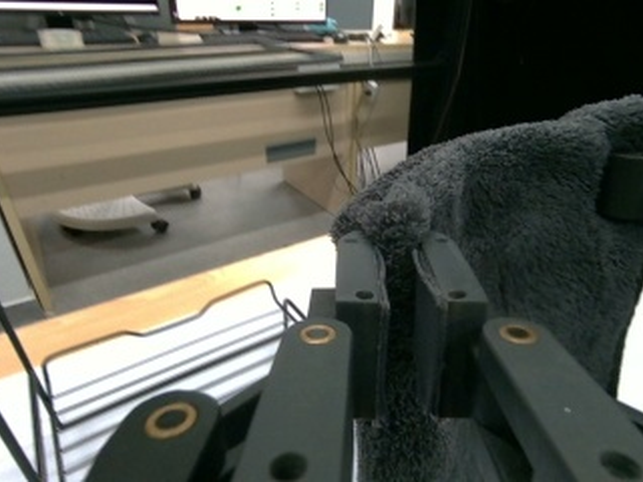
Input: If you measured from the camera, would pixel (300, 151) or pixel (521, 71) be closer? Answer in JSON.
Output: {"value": "pixel (521, 71)"}
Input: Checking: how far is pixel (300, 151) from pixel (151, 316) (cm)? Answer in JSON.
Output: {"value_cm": 130}
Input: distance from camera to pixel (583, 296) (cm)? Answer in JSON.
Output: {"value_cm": 16}
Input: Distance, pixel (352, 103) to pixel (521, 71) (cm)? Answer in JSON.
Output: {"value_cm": 63}
